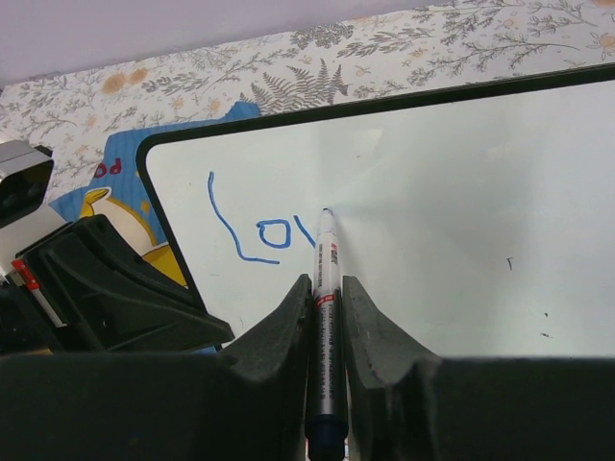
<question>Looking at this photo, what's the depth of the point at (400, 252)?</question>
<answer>The depth is 20.9 centimeters.</answer>
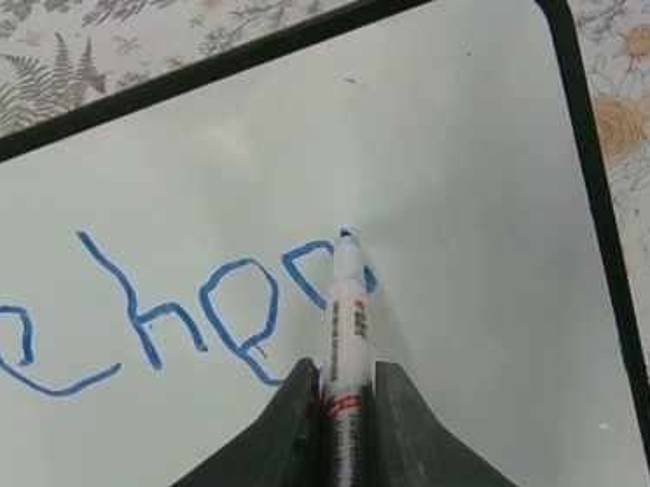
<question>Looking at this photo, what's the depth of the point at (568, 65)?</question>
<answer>The depth is 18.6 centimeters.</answer>
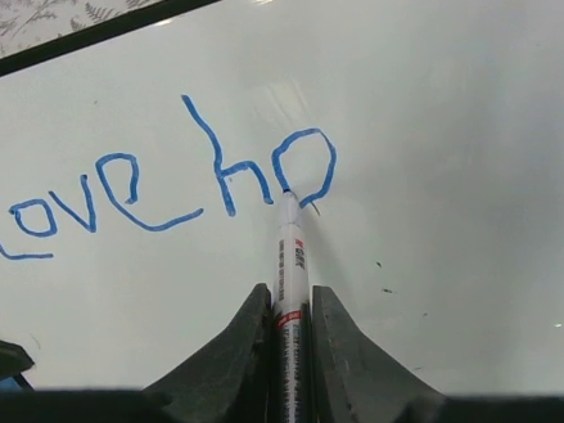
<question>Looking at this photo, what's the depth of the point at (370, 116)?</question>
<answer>The depth is 18.0 centimeters.</answer>
